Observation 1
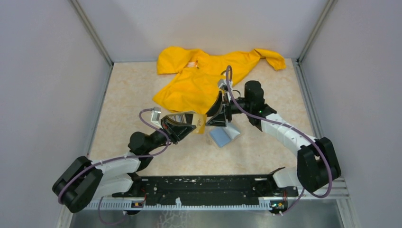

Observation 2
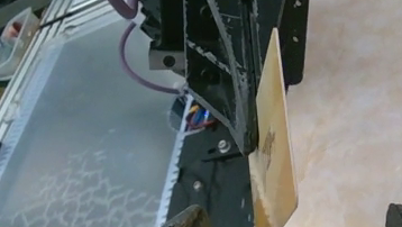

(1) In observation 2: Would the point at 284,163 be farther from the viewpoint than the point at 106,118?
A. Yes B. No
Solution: B. No
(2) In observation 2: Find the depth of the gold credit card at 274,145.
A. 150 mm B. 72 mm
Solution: A. 150 mm
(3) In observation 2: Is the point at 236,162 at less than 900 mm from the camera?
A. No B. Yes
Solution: B. Yes
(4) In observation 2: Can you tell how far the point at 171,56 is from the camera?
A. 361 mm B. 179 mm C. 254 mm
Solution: C. 254 mm
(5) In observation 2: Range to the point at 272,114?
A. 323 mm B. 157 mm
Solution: B. 157 mm
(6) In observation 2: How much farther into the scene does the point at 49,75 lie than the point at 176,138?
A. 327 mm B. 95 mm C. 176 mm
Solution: A. 327 mm
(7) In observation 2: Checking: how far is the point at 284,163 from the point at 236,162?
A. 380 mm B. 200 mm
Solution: A. 380 mm
